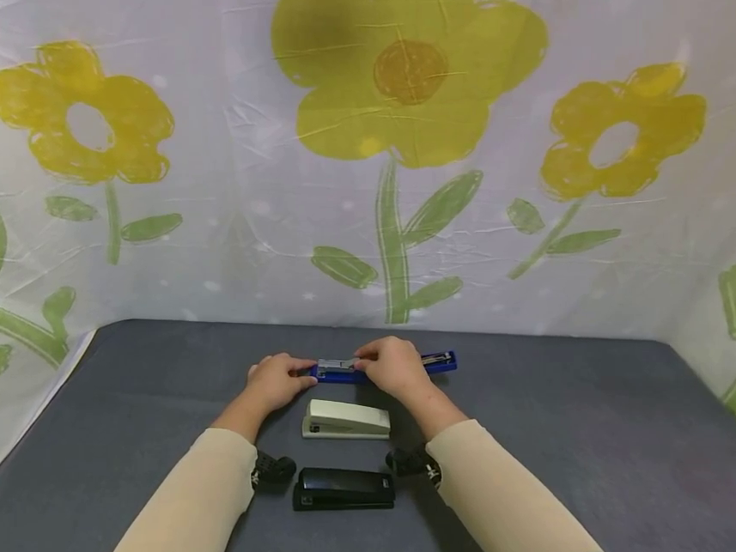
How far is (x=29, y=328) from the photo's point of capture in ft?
1.659

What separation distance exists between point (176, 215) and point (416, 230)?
33.4 cm

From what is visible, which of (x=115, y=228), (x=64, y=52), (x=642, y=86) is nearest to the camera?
(x=64, y=52)

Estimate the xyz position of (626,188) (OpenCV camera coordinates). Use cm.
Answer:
(33.3, -12.7, 57.6)

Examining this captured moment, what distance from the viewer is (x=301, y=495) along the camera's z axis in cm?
49.6

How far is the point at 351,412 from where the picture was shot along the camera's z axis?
21.55 inches

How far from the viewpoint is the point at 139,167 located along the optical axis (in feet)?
1.590

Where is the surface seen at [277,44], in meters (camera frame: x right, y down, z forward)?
(-0.088, -0.253, 0.397)

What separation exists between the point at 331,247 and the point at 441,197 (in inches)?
6.71

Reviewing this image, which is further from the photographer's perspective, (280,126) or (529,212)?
(529,212)

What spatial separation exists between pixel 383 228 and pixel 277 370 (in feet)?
0.874

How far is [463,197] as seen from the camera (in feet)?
1.870

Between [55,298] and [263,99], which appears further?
[55,298]

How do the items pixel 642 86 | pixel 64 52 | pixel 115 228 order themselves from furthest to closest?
1. pixel 115 228
2. pixel 642 86
3. pixel 64 52

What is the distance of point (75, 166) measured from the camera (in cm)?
47.5

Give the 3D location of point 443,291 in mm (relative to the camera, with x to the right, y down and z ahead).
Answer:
(122, 27, 694)

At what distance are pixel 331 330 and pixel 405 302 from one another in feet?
0.487

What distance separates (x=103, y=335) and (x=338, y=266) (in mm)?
436

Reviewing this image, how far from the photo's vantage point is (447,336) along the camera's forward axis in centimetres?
78.5

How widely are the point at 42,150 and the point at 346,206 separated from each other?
0.366 m

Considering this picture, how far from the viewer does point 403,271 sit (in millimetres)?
655

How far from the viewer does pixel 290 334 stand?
726mm
